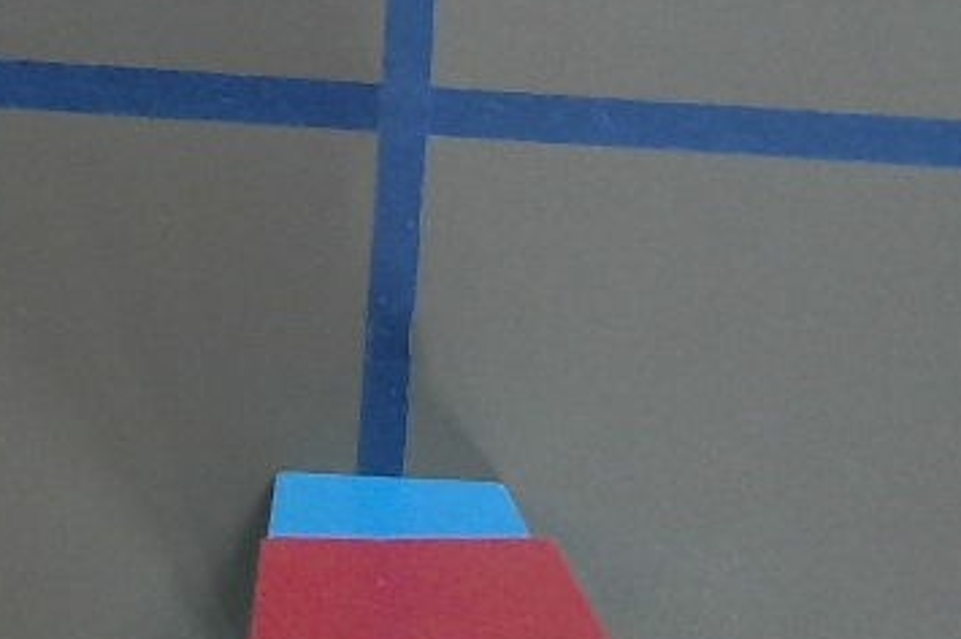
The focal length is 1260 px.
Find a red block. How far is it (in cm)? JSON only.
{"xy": [347, 607], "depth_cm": 18.5}
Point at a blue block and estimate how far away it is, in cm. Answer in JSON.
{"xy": [312, 504], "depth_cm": 24.7}
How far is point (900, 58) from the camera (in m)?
0.263
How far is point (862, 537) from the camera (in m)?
0.268
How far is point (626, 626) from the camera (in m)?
0.268
